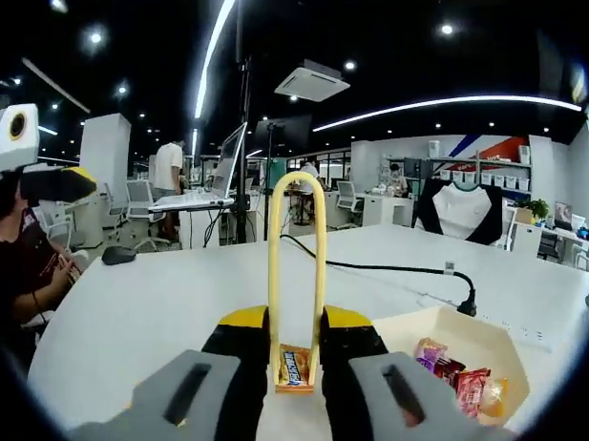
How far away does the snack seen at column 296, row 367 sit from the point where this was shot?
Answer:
~10.1 centimetres
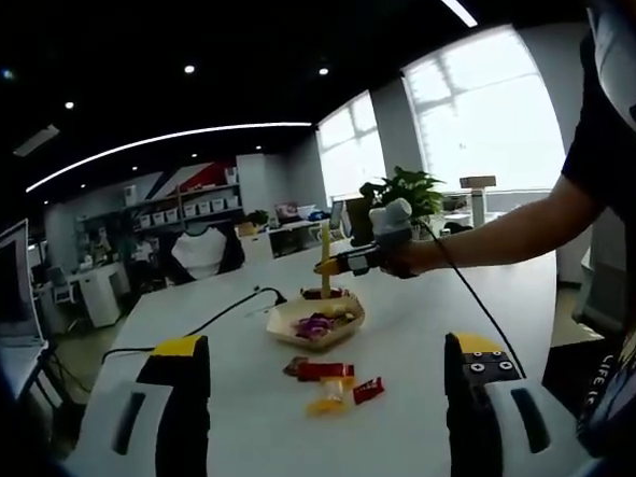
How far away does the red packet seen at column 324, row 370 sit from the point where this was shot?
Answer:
~29.4 centimetres
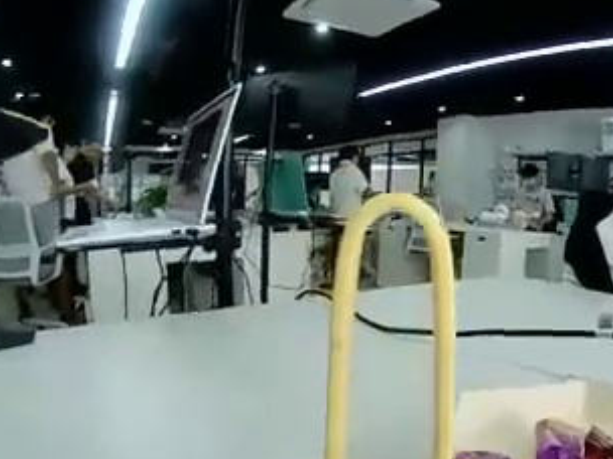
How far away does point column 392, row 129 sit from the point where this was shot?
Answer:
~597.5 centimetres
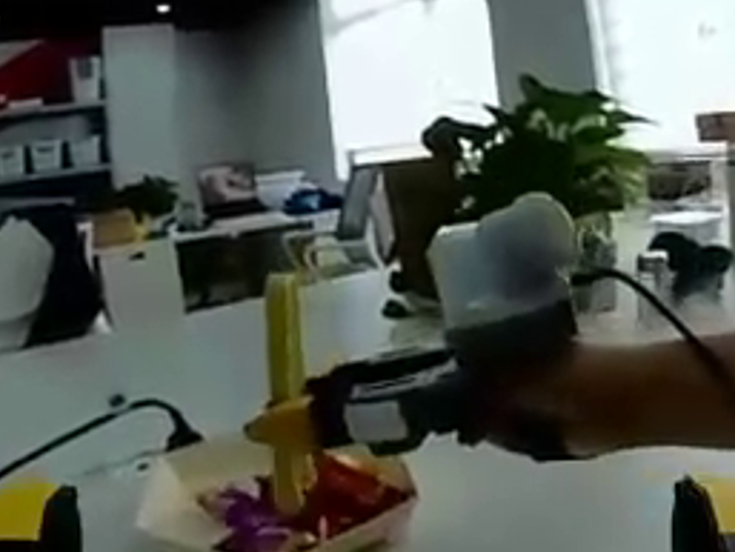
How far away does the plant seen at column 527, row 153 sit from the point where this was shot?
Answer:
~87.7 centimetres
